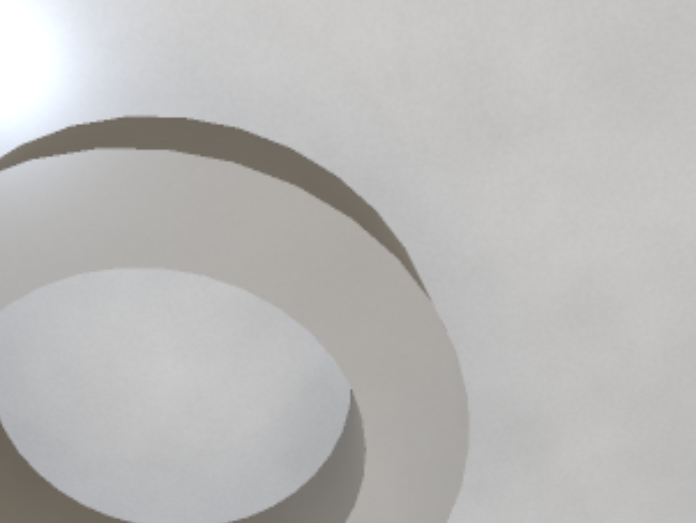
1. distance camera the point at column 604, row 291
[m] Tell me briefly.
It's about 0.145 m away.
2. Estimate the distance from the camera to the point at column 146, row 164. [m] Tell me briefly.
It's roughly 0.102 m from the lens.
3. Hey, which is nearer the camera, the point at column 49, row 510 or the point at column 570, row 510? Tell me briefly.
The point at column 49, row 510 is the nearer one.
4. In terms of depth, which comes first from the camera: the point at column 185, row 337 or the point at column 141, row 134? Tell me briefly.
Going with the point at column 141, row 134.
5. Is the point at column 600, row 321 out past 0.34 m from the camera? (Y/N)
N.
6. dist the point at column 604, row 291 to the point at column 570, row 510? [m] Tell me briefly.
It's about 0.056 m.
